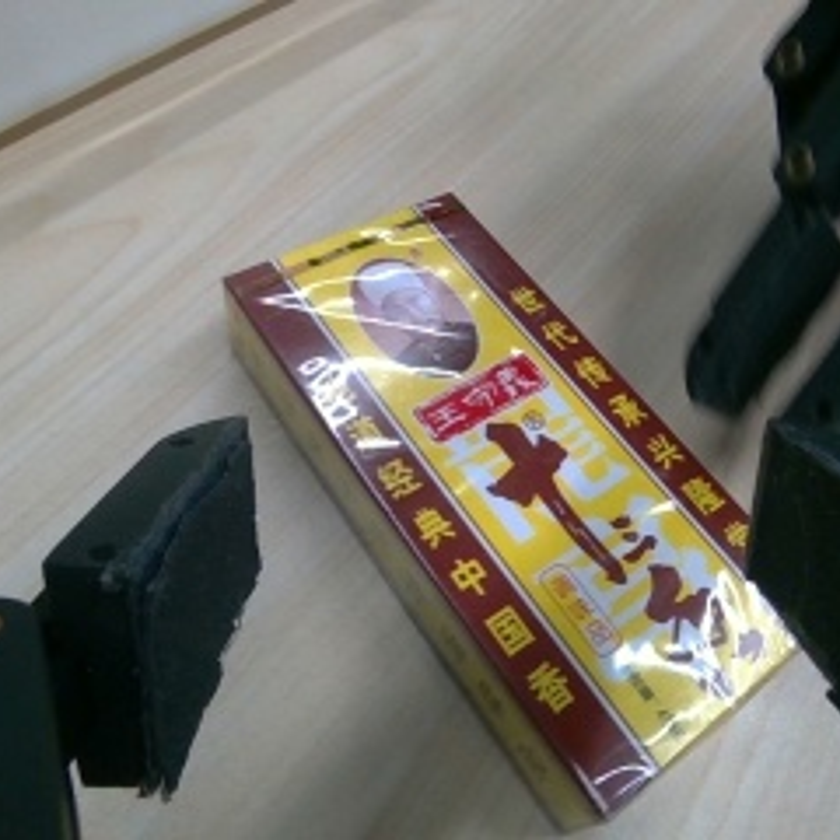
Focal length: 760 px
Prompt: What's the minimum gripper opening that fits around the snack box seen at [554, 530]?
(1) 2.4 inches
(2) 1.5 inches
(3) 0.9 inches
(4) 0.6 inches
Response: 1

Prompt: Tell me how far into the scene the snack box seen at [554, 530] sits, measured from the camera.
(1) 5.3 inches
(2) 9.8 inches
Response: 1

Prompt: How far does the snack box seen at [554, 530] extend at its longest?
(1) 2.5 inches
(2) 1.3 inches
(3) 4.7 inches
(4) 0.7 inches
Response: 3

